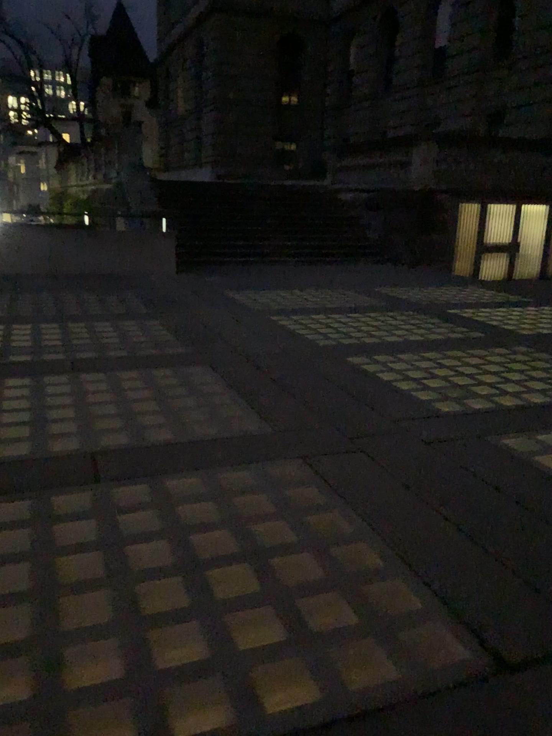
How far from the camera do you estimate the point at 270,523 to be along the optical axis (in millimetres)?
2785

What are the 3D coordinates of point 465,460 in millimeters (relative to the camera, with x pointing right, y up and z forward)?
(1119, -587, 3590)

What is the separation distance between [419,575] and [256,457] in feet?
4.25

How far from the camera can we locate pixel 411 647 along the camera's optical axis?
2047 millimetres

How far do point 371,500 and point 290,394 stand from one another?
66.5 inches

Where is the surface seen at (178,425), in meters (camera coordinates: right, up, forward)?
(-0.62, -0.42, 3.92)

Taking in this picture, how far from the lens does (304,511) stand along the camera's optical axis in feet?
9.54

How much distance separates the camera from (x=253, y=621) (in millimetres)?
2139

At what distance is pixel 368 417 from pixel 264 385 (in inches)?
36.9

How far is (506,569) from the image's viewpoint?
251 cm

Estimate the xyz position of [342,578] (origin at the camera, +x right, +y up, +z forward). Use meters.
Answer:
(0.26, -0.86, 2.41)

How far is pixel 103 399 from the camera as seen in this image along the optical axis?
4.31 metres

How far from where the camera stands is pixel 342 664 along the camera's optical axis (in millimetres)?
1958

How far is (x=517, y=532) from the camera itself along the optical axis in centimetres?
280

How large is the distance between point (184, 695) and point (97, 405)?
265 centimetres

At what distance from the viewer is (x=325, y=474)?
10.9 ft

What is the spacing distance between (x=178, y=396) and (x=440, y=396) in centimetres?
201
